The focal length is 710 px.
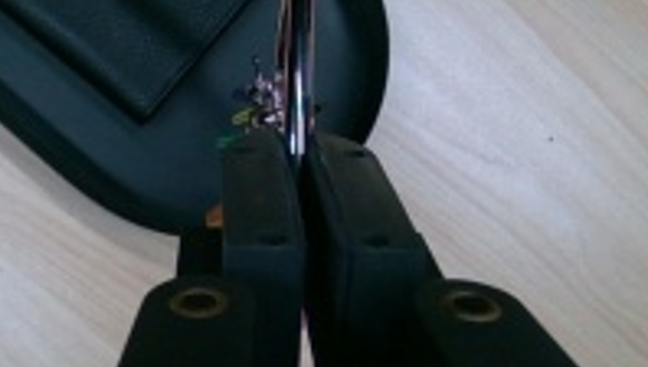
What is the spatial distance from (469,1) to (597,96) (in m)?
0.08

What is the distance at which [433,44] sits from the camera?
0.34 m

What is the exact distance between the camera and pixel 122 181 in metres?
0.31

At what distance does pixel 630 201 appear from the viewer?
36.2 centimetres

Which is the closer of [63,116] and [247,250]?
[247,250]

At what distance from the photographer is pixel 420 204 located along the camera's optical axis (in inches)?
13.36

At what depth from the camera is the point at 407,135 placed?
0.34 metres

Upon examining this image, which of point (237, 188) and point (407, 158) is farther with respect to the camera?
point (407, 158)

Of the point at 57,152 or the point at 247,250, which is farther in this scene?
the point at 57,152

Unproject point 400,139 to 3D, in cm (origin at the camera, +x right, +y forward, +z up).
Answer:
(3.4, 33.6, 2.1)

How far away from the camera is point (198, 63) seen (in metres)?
0.31

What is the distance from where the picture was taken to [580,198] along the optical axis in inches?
14.04

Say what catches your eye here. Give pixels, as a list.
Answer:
- ring (296, 21)

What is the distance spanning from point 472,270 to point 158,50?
0.18 m

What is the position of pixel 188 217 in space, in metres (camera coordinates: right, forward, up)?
(-0.061, 0.312, -0.015)

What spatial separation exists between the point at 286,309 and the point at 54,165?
9.64 inches

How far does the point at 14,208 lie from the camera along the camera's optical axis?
29.8cm
